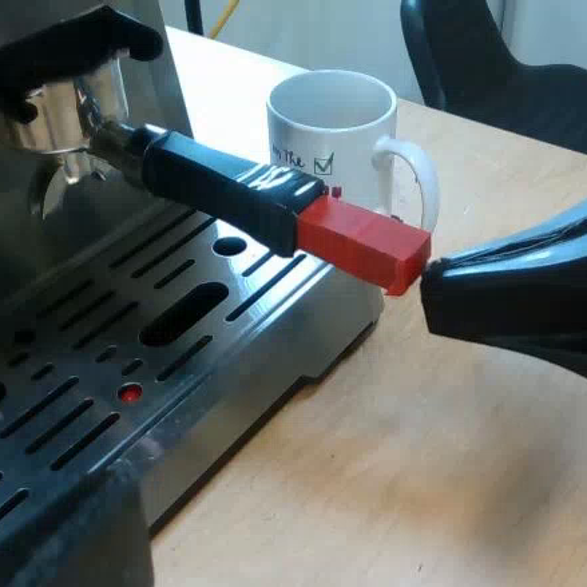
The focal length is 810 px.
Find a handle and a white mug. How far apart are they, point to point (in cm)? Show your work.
Handle: pixel (388, 146), depth ≈ 48.8 cm
White mug: pixel (334, 137), depth ≈ 47.6 cm
Gap across the image ≈ 3.2 cm
Depth gap = 48.8 - 47.6 = 1.2 cm
Distance = sqrt(gap across the image^2 + depth gap^2) = sqrt(3.2^2 + 1.2^2) = 3.4 cm
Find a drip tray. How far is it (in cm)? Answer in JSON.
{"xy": [153, 355], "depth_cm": 38.6}
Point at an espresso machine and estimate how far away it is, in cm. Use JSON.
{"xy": [121, 330], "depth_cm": 39.8}
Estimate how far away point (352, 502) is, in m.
0.395
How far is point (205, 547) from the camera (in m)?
0.374
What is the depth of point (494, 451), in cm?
42.1
